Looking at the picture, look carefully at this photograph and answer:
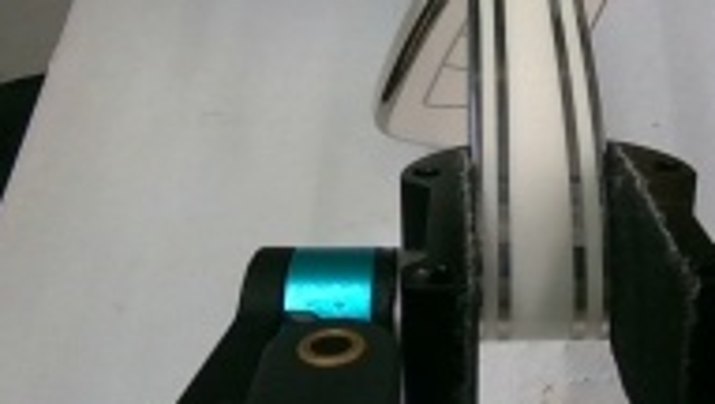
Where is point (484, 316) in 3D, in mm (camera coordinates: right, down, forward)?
(14, 12, 86)

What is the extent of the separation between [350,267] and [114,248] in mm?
200

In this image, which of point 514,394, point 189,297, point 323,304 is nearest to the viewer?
point 323,304

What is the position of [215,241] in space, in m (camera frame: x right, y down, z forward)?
(-0.044, 0.012, 0.265)

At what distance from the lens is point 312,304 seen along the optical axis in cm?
7.8

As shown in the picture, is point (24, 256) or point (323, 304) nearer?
point (323, 304)

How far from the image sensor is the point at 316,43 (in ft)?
1.023

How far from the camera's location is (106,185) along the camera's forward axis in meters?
0.278

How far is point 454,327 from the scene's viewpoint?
0.239 feet

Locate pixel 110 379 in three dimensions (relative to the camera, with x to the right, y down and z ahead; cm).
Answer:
(-6.9, 5.0, 24.1)

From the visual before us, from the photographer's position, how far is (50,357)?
246 millimetres

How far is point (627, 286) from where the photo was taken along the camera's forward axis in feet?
0.266

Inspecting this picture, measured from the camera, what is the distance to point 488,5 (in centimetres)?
10.1

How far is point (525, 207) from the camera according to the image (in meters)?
0.086

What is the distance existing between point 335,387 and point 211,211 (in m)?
0.214

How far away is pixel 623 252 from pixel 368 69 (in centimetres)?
22.9

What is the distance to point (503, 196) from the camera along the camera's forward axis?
0.087 meters

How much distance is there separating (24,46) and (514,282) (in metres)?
1.237

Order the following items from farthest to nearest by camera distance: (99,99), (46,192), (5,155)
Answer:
(5,155) > (99,99) > (46,192)

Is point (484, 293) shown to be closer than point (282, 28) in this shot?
Yes

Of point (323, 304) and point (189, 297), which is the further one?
point (189, 297)

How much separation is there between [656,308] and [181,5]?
0.281 metres

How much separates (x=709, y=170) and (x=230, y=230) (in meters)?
0.166
